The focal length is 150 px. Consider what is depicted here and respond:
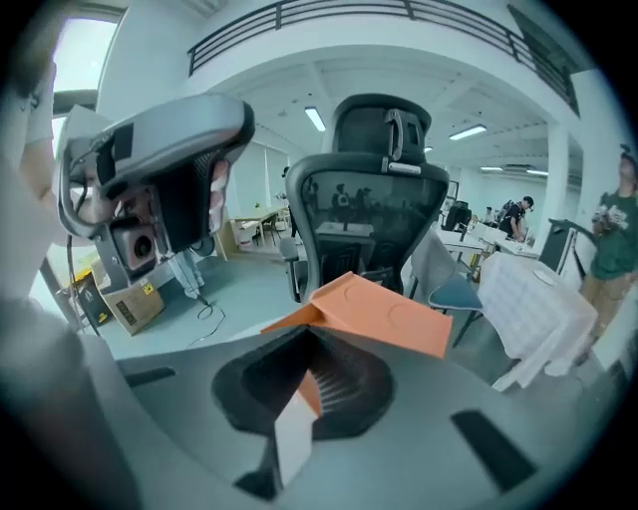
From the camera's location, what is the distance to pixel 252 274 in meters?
2.035

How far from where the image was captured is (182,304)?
1287 mm

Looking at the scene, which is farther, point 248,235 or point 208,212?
point 248,235

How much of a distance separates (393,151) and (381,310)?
349mm

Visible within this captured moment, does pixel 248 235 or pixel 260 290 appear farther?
pixel 248 235

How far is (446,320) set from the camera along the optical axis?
0.209 meters

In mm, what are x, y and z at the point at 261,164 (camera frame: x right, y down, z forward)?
(-1365, -2391, 3507)

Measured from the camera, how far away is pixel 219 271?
207.2 cm

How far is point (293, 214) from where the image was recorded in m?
0.375

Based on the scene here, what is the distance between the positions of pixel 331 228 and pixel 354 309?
23.2 cm

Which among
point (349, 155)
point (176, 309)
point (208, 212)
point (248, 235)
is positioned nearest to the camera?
point (208, 212)

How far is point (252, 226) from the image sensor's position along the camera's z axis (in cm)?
316.9

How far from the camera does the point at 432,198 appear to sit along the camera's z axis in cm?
37.9

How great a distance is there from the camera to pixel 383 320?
23.7 cm

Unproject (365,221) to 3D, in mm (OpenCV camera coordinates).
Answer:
(152, -99, 422)

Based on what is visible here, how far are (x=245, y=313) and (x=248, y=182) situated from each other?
10.193 feet

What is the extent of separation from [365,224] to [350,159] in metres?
0.202

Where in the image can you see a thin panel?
[296, 433]
